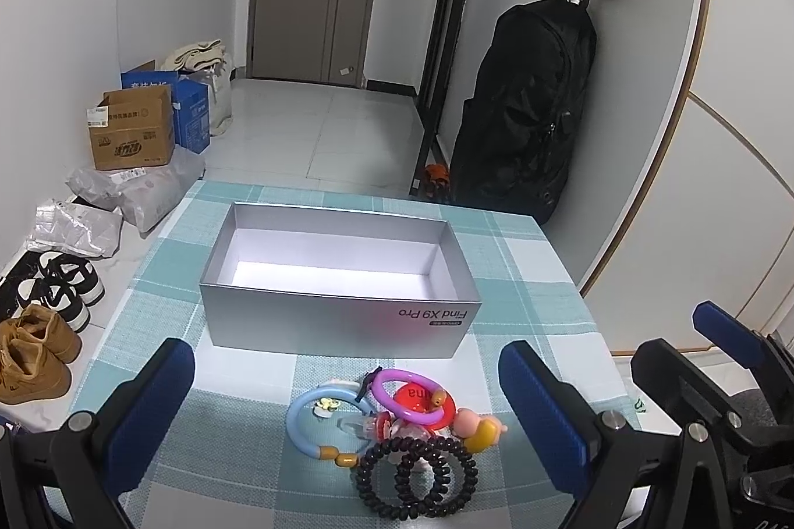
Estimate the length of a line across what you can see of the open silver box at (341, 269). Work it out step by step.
True size: about 11.5 cm
Endpoints: (336, 356), (346, 209)
Apparent size = sqrt((346 - 336)^2 + (356 - 209)^2) = 147 px
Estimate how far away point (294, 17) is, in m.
2.07
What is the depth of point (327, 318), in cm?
22.1
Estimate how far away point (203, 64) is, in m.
1.21
